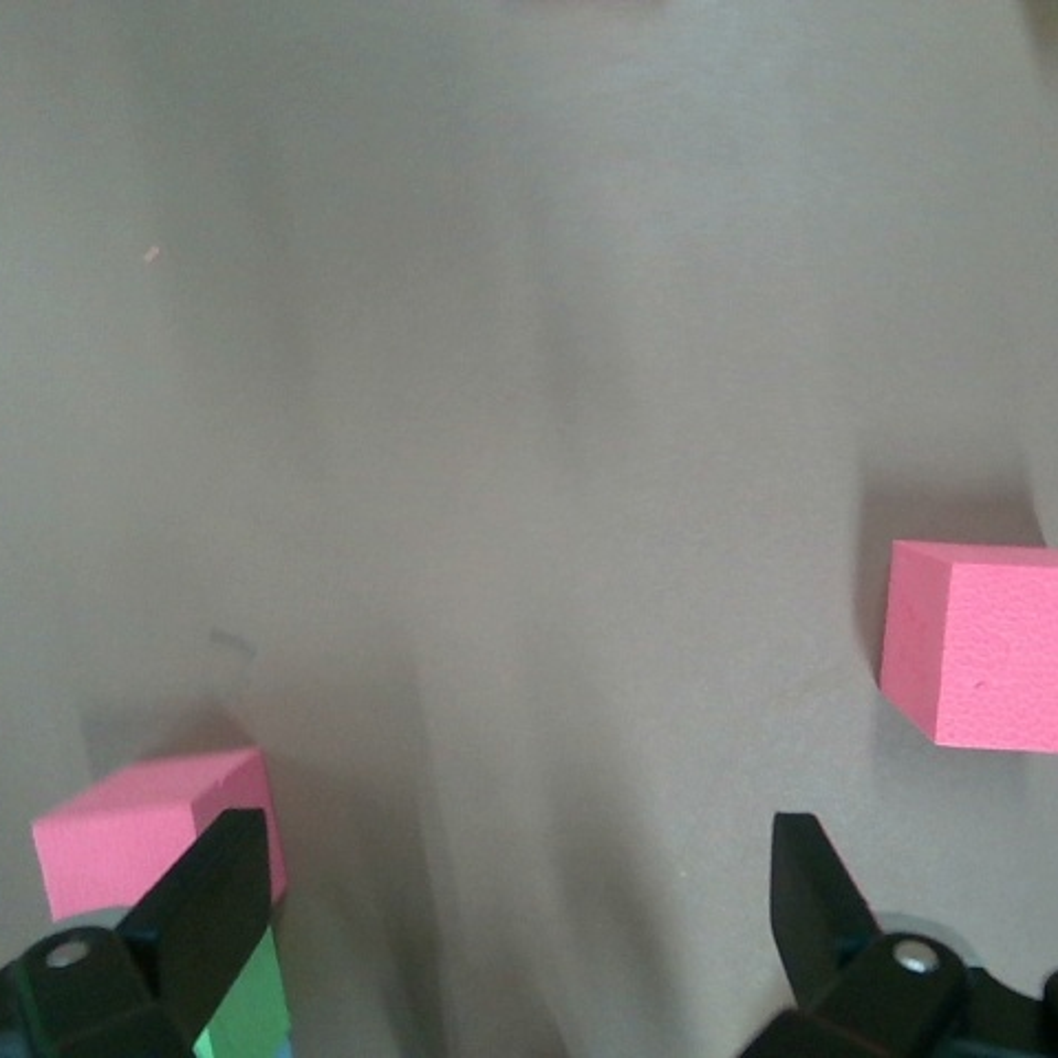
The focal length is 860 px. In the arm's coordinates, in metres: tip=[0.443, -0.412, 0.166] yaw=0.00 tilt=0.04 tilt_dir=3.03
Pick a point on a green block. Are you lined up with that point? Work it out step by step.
Green block: pixel (250, 1026)
Where the gripper would land: (566, 659)
Error right in the image ≈ -0.123 m
Error up in the image ≈ -0.136 m
Image right, in the arm's axes = (cos(yaw), sin(yaw)) = (cos(0.00), sin(0.00)) = (1.000, 0.000)
Image up, in the arm's axes = (-sin(yaw), cos(yaw)) = (0.000, 1.000)
Move = error right · image right + error up · image up = -0.123 · (1.000, 0.000) + (-0.136) · (0.000, 1.000) = (-0.123, -0.136) m
New position = tip + move = (0.443, -0.412) + (-0.123, -0.136) = (0.320, -0.548) m
Length of the move = √((-0.123)² + (-0.136)²) = 0.183 m
Lined up (within 0.02 m)? 0.183 ≥ 0.02, so no
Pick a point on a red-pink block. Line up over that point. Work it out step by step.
Red-pink block: pixel (1010, 640)
Where the gripper would land: (566, 659)
Error right in the image ≈ 0.144 m
Error up in the image ≈ 0.019 m
Image right, in the arm's axes = (cos(yaw), sin(yaw)) = (cos(0.00), sin(0.00)) = (1.000, 0.000)
Image up, in the arm's axes = (-sin(yaw), cos(yaw)) = (0.000, 1.000)
Move = error right · image right + error up · image up = 0.144 · (1.000, 0.000) + 0.019 · (0.000, 1.000) = (0.144, 0.019) m
New position = tip + move = (0.443, -0.412) + (0.144, 0.019) = (0.587, -0.393) m
Length of the move = √(0.144² + 0.019²) = 0.145 m
Already lined up (within 0.02 m)? 0.145 ≥ 0.02, so no
